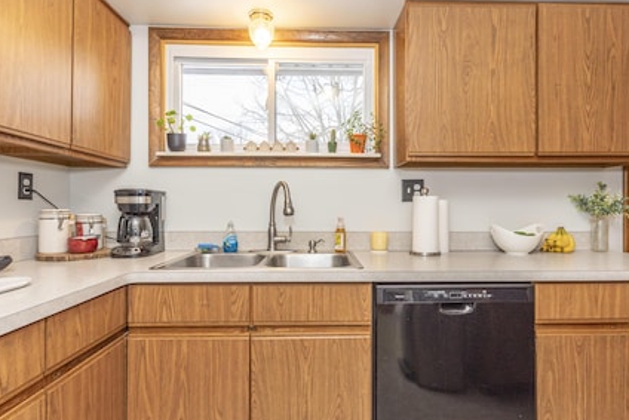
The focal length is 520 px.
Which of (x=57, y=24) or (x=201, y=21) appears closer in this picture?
(x=57, y=24)

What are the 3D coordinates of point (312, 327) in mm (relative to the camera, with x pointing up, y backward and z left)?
(-434, -1903, 5)

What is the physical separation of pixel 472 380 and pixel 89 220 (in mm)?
1789

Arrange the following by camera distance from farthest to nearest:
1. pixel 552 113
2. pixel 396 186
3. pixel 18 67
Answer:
pixel 396 186
pixel 552 113
pixel 18 67

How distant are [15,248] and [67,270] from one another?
457 mm

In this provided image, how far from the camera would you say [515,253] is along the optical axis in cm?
238

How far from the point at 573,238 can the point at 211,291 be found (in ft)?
5.96

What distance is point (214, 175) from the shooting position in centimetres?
271

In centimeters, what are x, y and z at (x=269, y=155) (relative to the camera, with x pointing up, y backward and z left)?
(27, -264, 22)

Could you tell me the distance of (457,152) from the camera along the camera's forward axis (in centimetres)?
225

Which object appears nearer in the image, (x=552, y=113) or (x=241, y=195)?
(x=552, y=113)

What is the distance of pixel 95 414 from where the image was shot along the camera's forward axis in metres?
1.68

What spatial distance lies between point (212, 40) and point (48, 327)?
5.77 feet

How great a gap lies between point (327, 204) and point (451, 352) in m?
1.09

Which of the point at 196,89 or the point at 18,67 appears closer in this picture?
the point at 18,67

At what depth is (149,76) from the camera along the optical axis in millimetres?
2741

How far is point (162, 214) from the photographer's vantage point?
264cm

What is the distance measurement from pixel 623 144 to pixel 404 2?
1.17 metres

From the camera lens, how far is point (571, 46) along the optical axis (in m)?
2.21

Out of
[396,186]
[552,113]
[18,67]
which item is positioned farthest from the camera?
[396,186]

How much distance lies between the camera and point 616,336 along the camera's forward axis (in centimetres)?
181

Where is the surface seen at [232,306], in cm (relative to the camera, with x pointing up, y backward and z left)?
(-35, -191, 29)

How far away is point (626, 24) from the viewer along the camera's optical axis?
2195mm
